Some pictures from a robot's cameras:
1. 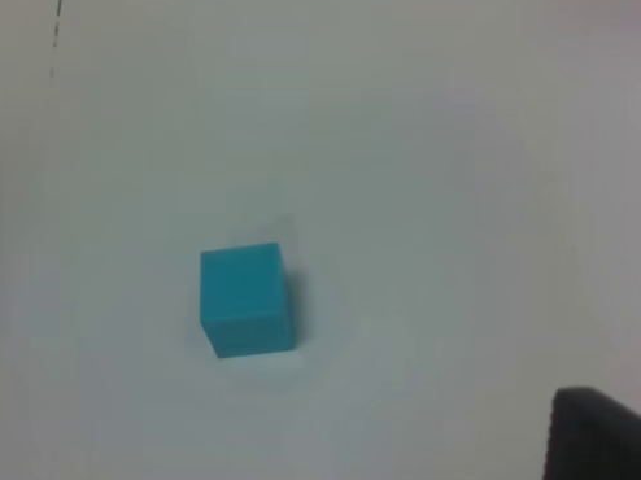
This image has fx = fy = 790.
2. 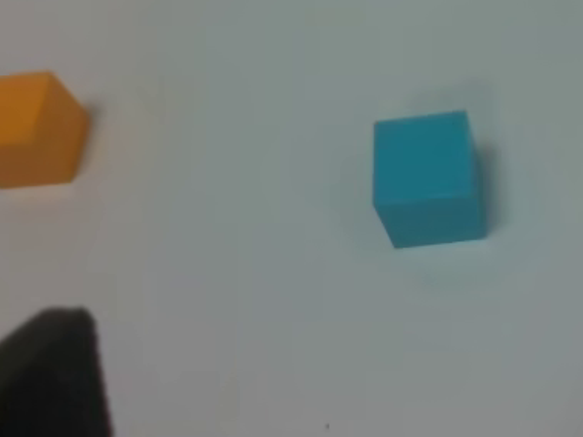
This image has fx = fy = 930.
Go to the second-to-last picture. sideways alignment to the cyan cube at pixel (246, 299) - Right by 1.3 centimetres.
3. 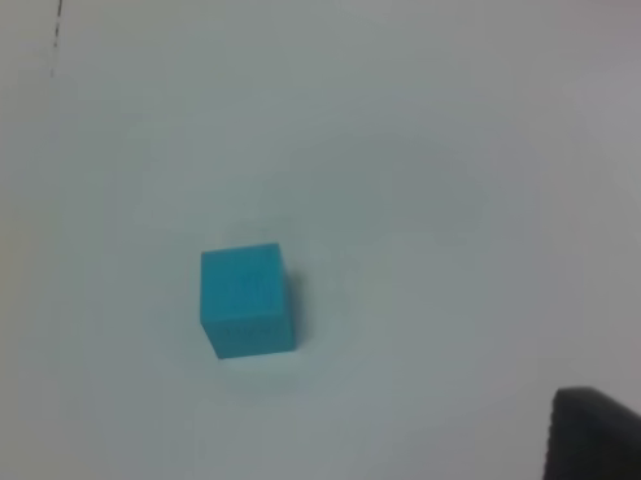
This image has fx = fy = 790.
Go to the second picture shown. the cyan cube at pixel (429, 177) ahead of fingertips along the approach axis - 23.2 centimetres.
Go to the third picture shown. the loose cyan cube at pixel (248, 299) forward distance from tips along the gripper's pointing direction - 23.2 centimetres.
